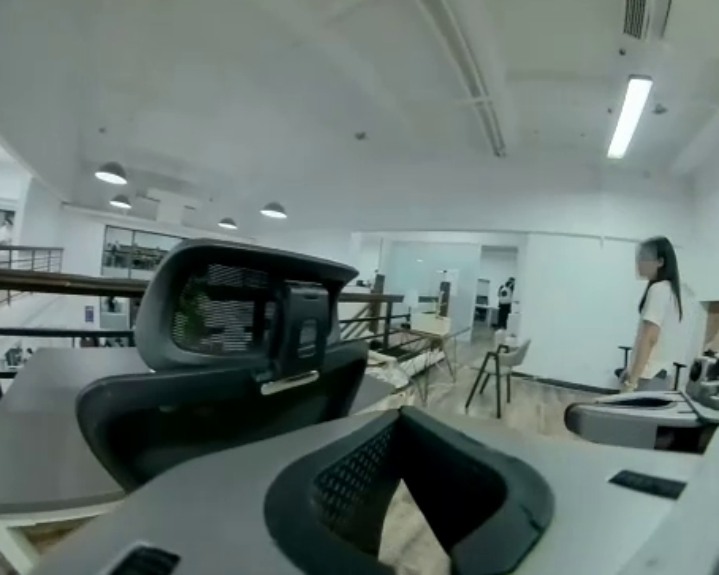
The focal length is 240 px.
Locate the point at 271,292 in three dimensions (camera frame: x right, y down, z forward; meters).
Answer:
(-0.111, 0.006, 0.300)

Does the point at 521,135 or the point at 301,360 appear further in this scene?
the point at 521,135

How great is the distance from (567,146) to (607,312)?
2.39 metres

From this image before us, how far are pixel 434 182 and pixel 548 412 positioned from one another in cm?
367.7

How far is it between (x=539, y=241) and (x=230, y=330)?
3645 millimetres

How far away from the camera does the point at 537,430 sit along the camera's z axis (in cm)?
155.6

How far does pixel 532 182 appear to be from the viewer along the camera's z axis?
271.7 centimetres

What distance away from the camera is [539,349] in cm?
263.9

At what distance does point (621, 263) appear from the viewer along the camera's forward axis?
1.95 metres

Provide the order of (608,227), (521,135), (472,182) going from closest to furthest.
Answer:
(608,227)
(521,135)
(472,182)

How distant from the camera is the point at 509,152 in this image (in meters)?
2.91

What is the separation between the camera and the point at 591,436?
4.18 inches

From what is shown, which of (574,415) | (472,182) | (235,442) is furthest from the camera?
(472,182)

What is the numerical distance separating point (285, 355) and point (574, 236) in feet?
12.13

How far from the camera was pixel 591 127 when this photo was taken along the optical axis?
1.75 meters

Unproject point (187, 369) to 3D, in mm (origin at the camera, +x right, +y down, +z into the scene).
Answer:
(-204, 94, 250)

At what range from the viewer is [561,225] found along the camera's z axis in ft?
8.10

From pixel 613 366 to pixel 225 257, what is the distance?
3896 millimetres

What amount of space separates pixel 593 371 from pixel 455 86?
12.952 feet

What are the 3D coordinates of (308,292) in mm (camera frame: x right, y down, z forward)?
(-63, 6, 293)

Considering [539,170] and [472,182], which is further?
[472,182]

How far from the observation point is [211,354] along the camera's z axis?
283 millimetres

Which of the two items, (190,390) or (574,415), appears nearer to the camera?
(574,415)
